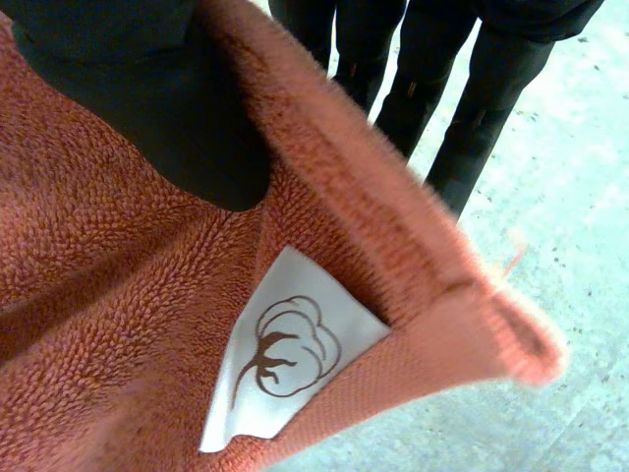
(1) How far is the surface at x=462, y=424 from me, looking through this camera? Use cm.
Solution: 70.7 cm.
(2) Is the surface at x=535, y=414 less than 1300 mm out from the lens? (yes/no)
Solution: Yes.
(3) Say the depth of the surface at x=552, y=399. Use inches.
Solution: 28.3 in.
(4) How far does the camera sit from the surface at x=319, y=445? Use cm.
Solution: 68.3 cm.
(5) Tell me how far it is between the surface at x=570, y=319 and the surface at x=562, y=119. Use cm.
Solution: 35.3 cm.
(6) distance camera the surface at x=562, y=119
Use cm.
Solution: 63.1 cm.
